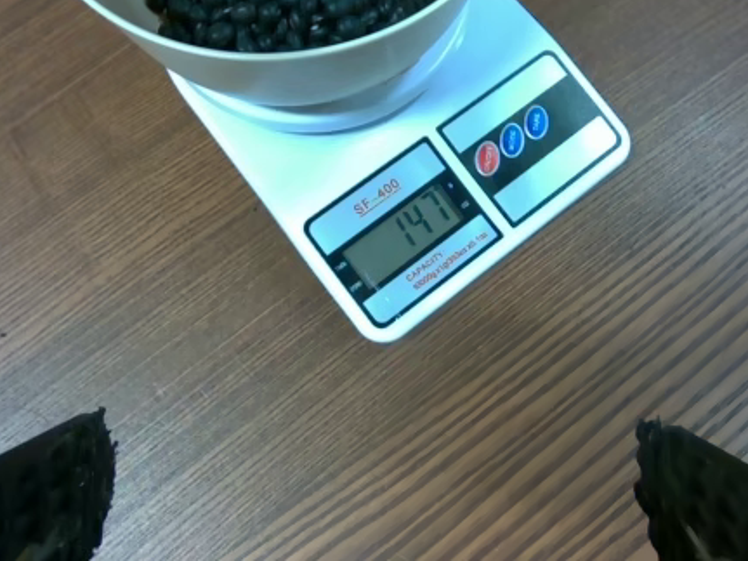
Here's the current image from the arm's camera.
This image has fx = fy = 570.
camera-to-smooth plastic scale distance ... 24.4cm.
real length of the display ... 5.1cm.
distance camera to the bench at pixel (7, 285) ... 25.2cm.
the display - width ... 2.0cm.
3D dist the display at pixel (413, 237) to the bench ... 18.4cm.
